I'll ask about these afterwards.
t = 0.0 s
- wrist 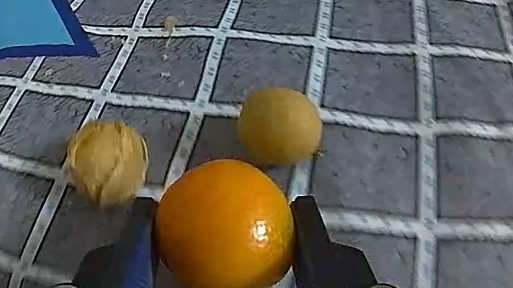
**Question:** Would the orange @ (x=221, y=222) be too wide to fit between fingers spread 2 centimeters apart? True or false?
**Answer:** true

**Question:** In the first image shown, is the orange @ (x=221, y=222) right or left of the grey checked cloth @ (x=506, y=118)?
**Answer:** left

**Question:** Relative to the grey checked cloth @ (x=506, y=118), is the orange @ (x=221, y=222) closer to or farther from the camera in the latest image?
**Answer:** closer

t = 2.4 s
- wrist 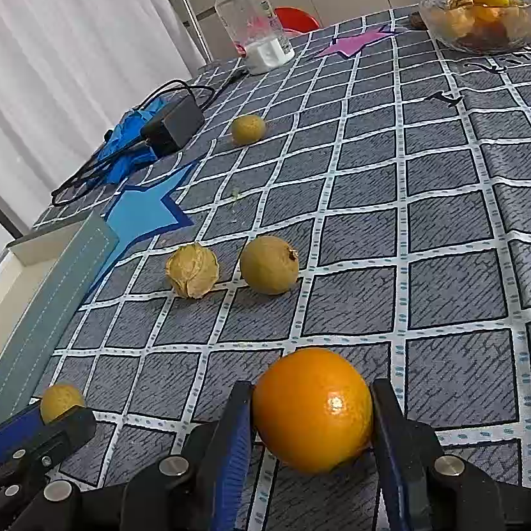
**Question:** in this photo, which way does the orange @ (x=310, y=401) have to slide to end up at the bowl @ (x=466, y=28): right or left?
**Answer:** right

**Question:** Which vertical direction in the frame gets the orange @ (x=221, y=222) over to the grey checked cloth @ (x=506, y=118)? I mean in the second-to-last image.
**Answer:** up

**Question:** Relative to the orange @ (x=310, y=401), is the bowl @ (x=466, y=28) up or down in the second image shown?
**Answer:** up

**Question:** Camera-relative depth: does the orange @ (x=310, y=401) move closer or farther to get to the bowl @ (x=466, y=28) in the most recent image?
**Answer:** farther

